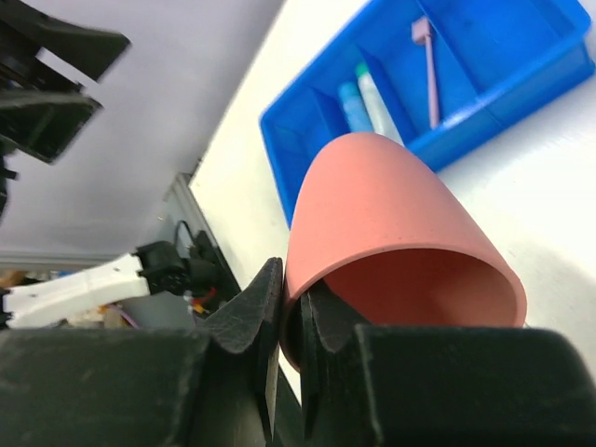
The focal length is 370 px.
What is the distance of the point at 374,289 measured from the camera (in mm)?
166

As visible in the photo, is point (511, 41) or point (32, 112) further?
point (511, 41)

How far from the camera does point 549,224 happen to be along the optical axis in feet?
1.126

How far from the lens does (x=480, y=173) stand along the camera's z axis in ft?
1.293

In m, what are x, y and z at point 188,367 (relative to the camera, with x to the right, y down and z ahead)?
(-0.010, 0.013, 0.032)

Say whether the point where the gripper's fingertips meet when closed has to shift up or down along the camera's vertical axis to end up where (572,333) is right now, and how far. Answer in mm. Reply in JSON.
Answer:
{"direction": "down", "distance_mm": 80}

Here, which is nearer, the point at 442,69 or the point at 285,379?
the point at 442,69

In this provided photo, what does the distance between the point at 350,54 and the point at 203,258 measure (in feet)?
1.559

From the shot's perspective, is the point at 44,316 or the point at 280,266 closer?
the point at 280,266

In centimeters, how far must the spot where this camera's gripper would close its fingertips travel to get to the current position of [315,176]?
4.0

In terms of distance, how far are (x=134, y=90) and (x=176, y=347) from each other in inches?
31.31

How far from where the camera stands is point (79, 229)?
86.2cm

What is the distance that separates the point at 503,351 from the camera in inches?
1.27

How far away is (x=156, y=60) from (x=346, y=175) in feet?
2.280

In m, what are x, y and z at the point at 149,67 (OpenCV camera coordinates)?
(-0.282, -0.297, 0.699)

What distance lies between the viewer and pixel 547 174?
13.78 inches

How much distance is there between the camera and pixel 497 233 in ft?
1.231

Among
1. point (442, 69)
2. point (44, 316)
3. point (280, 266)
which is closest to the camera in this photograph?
point (280, 266)

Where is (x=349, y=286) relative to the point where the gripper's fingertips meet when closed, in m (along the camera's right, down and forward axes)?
(0.027, 0.010, 0.017)

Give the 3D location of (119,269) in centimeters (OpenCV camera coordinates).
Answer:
(-29.1, 7.8, 60.1)

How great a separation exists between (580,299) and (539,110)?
0.184 metres

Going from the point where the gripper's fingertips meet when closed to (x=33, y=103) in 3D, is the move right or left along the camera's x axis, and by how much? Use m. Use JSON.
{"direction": "left", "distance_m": 0.205}

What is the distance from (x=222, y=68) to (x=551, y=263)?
690mm

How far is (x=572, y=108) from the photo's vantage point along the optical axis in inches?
13.45

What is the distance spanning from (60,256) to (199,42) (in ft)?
1.967

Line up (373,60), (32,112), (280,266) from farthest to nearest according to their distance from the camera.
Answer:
(373,60) > (32,112) > (280,266)

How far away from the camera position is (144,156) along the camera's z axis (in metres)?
0.824
